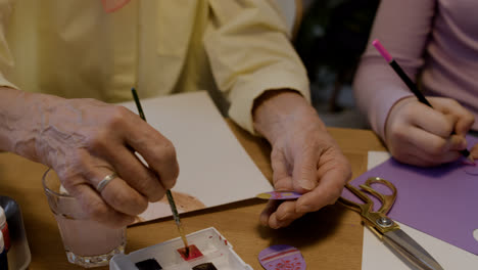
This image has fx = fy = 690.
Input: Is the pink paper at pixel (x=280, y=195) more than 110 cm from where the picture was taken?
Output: Nope.
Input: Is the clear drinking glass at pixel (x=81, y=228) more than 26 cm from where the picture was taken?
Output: Yep.
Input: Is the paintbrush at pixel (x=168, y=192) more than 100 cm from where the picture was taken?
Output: Nope.
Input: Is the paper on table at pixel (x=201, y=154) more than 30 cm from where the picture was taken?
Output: Yep.
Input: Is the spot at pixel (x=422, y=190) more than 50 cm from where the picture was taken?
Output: Yep.
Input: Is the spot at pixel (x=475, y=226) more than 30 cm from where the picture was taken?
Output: Yep.
